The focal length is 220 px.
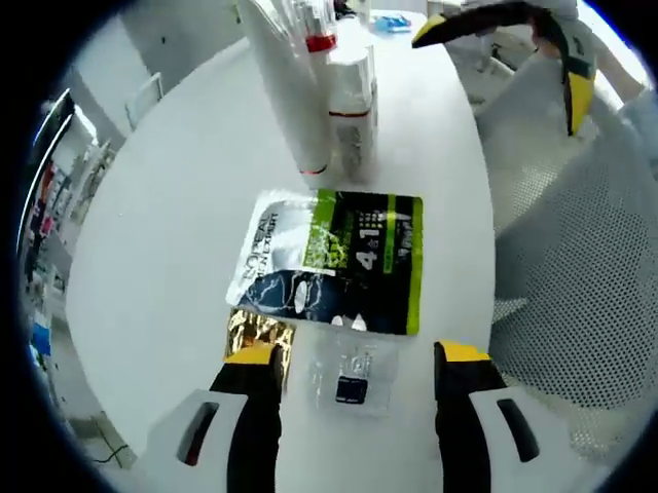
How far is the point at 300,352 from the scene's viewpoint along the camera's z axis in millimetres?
153

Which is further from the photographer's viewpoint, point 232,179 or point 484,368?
point 232,179

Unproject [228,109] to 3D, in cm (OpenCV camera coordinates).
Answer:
(-22.4, -26.5, 29.1)

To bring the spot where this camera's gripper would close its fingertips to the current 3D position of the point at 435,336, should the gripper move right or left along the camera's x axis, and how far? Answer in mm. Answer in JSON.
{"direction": "right", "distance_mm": 68}

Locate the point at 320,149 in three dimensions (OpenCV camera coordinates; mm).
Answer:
(-22, -77, 149)

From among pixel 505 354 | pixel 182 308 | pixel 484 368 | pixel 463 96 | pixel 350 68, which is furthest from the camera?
pixel 463 96

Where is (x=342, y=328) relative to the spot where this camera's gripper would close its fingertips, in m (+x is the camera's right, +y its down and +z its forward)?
(-0.003, 0.006, 0.033)

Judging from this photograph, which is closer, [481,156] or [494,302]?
[494,302]

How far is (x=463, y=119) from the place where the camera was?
22.6cm

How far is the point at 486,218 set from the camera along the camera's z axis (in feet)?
0.58

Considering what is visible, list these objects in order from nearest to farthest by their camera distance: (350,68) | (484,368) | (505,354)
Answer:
(484,368) < (350,68) < (505,354)

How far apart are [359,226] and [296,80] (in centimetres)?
12.3

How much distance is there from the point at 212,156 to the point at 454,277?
0.33m

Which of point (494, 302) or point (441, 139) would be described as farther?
point (441, 139)

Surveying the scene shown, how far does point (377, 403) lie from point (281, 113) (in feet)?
0.69

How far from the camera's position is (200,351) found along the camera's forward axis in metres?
0.16

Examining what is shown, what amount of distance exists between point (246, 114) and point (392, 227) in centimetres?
30.2

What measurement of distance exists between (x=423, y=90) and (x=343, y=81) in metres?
0.24

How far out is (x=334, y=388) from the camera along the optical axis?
0.462 ft

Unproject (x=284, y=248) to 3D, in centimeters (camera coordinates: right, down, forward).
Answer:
(-5.7, -0.4, 18.2)

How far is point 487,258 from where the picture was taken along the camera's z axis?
164 millimetres

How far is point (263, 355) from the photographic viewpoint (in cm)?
8.7

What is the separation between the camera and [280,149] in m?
0.23

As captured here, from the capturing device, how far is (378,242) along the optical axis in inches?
6.87

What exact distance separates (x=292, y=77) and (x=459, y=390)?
0.17 m

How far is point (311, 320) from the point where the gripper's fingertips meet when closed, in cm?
4.5

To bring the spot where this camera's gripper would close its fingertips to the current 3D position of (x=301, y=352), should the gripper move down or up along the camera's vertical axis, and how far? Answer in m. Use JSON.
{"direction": "down", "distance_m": 0.027}
